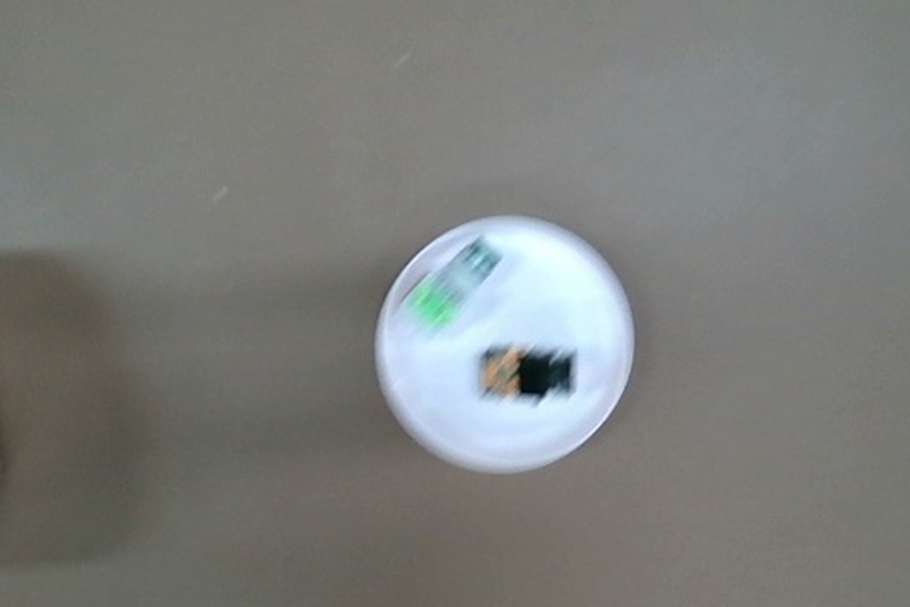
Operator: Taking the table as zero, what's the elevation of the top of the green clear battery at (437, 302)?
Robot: 2.9 cm
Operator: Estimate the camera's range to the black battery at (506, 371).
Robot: 57.5 cm
